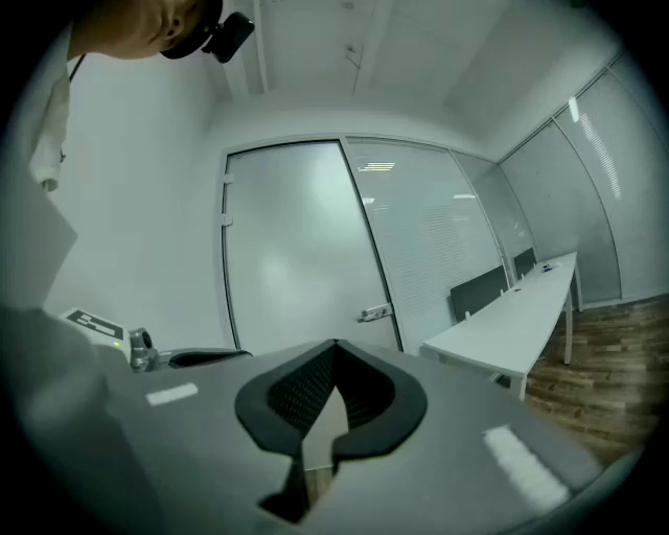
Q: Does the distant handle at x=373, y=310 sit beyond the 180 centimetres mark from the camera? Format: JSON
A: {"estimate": false}
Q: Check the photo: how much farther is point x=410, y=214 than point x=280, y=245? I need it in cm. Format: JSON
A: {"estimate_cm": 16.8}
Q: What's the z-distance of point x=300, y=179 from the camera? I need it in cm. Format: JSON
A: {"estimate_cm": 96.3}
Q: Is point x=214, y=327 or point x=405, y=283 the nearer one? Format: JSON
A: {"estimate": "point x=214, y=327"}
